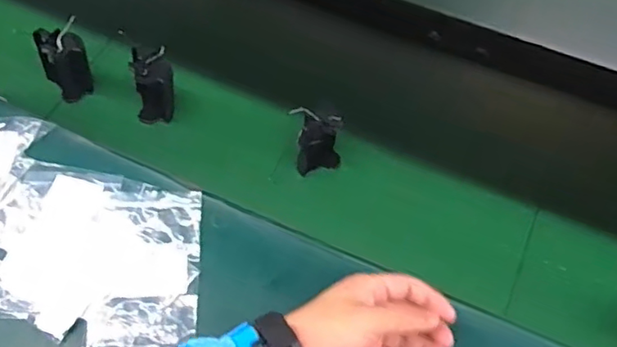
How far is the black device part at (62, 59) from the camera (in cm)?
63.4
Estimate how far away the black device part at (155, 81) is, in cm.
62.1
